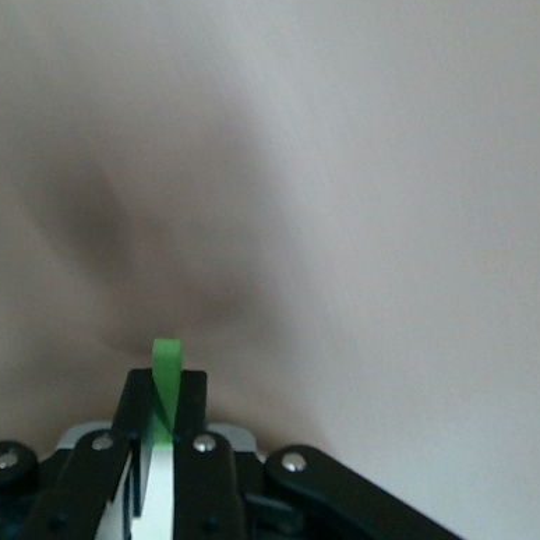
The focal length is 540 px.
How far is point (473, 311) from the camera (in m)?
0.201
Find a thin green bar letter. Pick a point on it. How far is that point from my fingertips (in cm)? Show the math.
Where the fingertips would meet: at (170, 403), depth ≈ 16.4 cm
Thin green bar letter: at (166, 378), depth ≈ 16.0 cm
Ahead = object depth - fingertip depth = 16.0 - 16.4 = -0.4 cm
Right of the fingertips ≈ -0.1 cm
Down from the fingertips ≈ -0.9 cm
Total distance = √(ahead² + right² + down²) = √((-0.4)² + (-0.1)² + (-0.9)²) = 1.0 cm
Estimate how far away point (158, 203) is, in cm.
19.1
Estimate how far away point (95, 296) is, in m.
0.195
